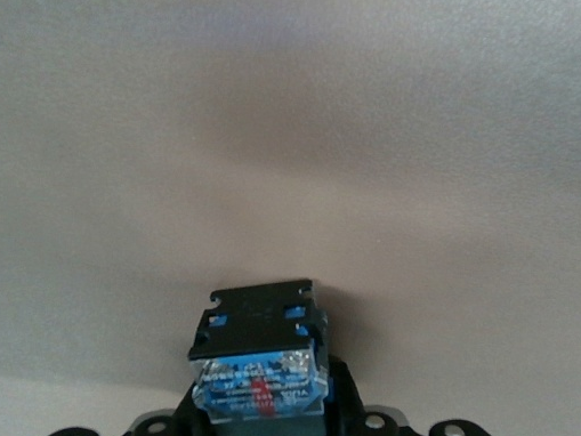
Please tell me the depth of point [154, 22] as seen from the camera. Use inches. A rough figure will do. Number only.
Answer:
4
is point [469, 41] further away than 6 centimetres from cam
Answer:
Yep.
